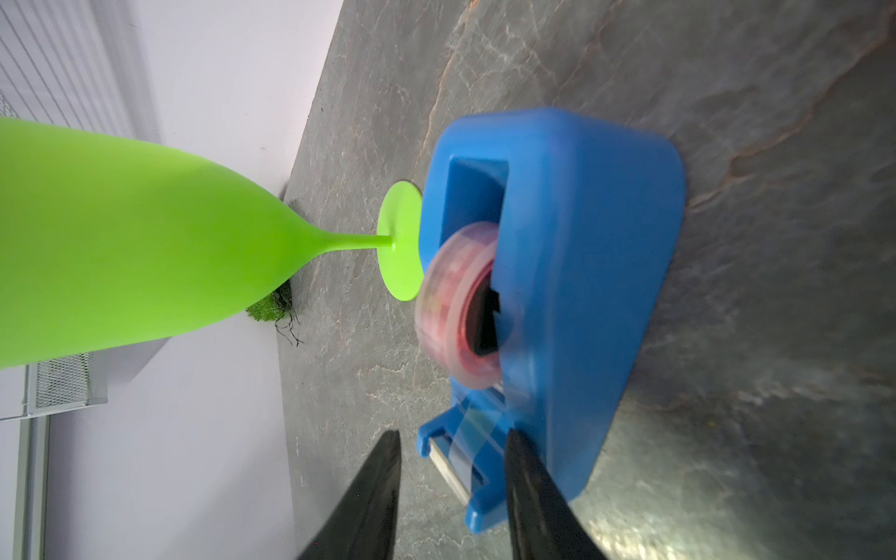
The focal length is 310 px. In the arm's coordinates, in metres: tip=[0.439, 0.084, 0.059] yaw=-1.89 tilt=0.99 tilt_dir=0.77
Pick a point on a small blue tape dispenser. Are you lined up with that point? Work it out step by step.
Small blue tape dispenser: pixel (581, 243)
Spot straight below the gripper: (486, 435)
Offset right in the image ≈ 0.037 m
Offset up in the image ≈ 0.058 m
Image right, in the arm's axes = (cos(yaw), sin(yaw)) = (cos(-1.89), sin(-1.89)) = (-0.314, -0.949)
Image up, in the arm's axes = (-sin(yaw), cos(yaw)) = (0.949, -0.314)
Move = offset right · image right + offset up · image up = 0.037 · (-0.314, -0.949) + 0.058 · (0.949, -0.314) = (0.043, -0.053) m
New position = tip + move = (0.439, 0.084) + (0.043, -0.053) = (0.482, 0.031) m
Distance to move = √(0.043² + (-0.053)²) = 0.068 m
Lined up (within 0.02 m)? 0.068 ≥ 0.02, so no
